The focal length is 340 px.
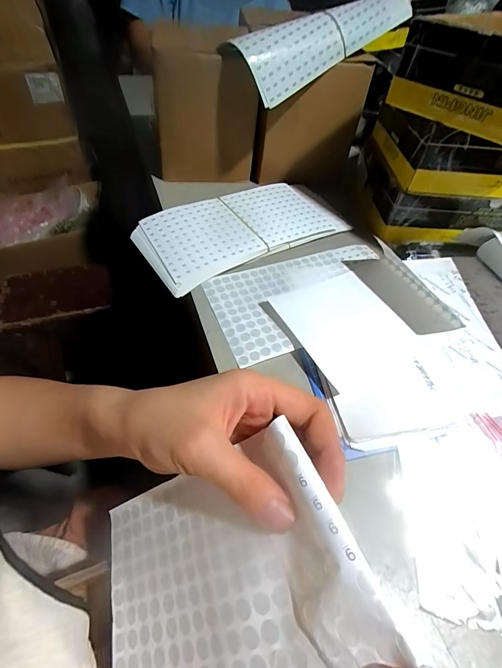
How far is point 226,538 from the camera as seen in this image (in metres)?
0.211

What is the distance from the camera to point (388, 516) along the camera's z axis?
25.9 cm

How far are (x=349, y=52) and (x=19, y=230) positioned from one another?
0.812 m

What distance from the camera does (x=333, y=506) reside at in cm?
17.6

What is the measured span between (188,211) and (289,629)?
42.0cm

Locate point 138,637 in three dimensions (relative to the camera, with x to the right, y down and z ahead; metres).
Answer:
(-0.074, 0.198, 0.230)

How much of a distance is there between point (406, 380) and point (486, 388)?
0.243 ft

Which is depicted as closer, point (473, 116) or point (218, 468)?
point (218, 468)

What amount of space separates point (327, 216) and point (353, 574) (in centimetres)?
42.2

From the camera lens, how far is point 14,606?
229mm

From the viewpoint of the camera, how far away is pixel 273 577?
19.0 centimetres

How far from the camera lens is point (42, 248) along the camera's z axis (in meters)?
0.749

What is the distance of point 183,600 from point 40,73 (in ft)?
3.382

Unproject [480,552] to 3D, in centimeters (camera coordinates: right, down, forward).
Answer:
(15.8, 15.0, 24.8)

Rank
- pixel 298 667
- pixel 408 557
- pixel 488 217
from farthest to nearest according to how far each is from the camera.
pixel 488 217
pixel 408 557
pixel 298 667

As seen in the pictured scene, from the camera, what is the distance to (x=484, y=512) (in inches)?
10.30

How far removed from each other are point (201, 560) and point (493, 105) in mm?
448

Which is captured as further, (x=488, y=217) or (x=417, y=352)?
(x=488, y=217)

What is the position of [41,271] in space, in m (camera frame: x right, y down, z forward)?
(-0.480, -0.145, 0.754)

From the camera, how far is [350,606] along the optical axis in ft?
0.528

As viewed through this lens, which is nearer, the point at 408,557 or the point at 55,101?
the point at 408,557

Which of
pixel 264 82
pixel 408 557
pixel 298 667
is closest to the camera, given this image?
pixel 298 667

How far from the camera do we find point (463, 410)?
12.29 inches
